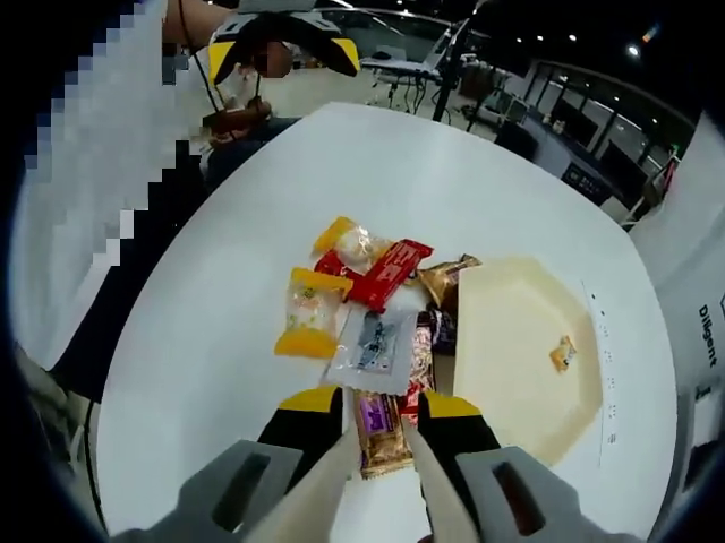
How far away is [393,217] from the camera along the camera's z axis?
274 millimetres

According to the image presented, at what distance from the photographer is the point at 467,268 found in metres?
0.20

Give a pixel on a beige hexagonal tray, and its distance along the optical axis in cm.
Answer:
(517, 339), 20.4 cm

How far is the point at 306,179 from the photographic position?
0.29 metres

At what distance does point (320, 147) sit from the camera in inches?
13.75

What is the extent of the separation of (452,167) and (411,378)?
36.8 cm

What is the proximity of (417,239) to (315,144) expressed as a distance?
26.2cm

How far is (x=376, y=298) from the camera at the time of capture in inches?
7.28

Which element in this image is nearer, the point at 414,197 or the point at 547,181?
the point at 414,197

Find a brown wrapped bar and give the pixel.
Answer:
(380, 436)

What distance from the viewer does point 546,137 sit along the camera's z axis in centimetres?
158.5

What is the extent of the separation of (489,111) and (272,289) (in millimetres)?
4718

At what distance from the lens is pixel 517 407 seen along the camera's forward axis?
16.5 cm

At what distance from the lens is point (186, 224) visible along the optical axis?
22.2cm

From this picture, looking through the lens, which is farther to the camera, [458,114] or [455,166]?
[458,114]

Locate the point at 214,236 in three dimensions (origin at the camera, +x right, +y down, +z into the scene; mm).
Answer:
(-181, -50, 218)

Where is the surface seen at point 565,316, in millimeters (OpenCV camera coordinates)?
(230, 41, 223)

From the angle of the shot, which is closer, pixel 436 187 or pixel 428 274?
pixel 428 274

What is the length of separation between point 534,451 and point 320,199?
350 millimetres
